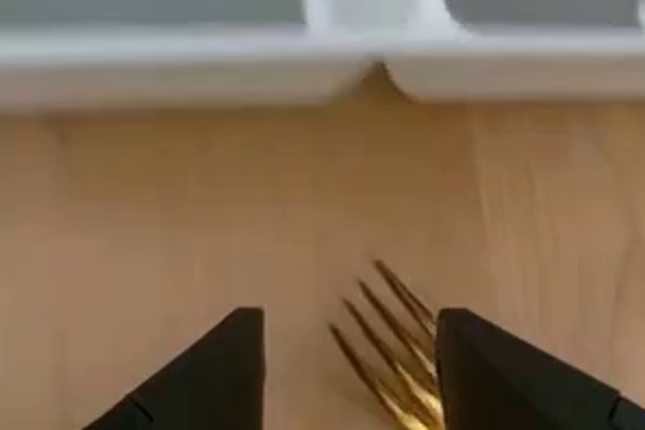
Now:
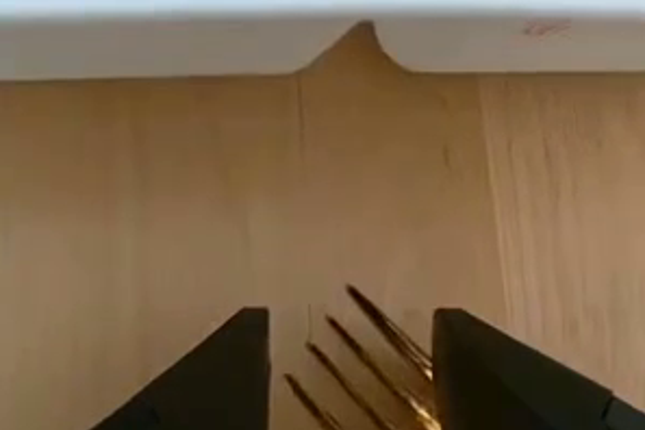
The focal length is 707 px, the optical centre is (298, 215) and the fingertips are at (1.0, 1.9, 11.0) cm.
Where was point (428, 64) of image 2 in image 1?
[429, 95]
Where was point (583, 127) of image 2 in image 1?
[553, 142]
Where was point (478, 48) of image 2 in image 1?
[468, 82]
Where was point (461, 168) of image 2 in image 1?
[458, 179]
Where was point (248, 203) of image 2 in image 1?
[293, 202]
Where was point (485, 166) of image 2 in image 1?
[476, 176]
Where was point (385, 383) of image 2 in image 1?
[398, 334]
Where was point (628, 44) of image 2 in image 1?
[587, 76]
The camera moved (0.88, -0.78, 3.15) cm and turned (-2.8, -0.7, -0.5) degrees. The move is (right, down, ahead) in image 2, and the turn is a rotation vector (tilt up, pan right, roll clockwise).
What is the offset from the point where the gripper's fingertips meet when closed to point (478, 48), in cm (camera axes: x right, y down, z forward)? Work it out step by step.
In image 1: (468, 82)
Lens distortion: small
Without the rotation = (468, 82) rotated by (2.8, 0.7, 0.5) degrees = (480, 47)
Shift in x = 480 − 478 = 2 px, too small to triangulate
Depth by eye ≈ 11.3 cm
Right of the camera = (x − centre x) × depth / focal length = (478 − 298) × 11.3 / 707 = 2.9 cm
Down from the camera = (y − centre y) × depth / focal length = (48 − 215) × 11.3 / 707 = -2.7 cm
Offset = (right, down, depth) − fingertips = (2.9, -2.7, 11.3) − (1.0, 1.9, 11.0) = (1.9, -4.6, 0.3) cm
Between the fingers? no
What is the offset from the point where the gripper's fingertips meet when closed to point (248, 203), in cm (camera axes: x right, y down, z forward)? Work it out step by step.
In image 1: (293, 202)
Lens distortion: small
Without the rotation = (293, 202) rotated by (2.8, 0.7, 0.5) degrees = (302, 167)
Shift in x = 302 − 248 = 54 px
Pixels from centre = 302 − 298 = 4 px
Depth = (focal length × move right − pixels from centre × move ahead) / shift = (707 × 0.88 − 4 × 3.15) / 54 = (622.16 − 12.6) / 54 = 609.56 / 54 = 11.3 cm
Right of the camera = (x − centre x) × depth / focal length = (248 − 298) × 11.3 / 707 = -0.8 cm
Down from the camera = (y − centre y) × depth / focal length = (203 − 215) × 11.3 / 707 = -0.2 cm
Offset = (right, down, depth) − fingertips = (-0.8, -0.2, 11.3) − (1.0, 1.9, 11.0) = (-1.8, -2.1, 0.3) cm
Between the fingers? no
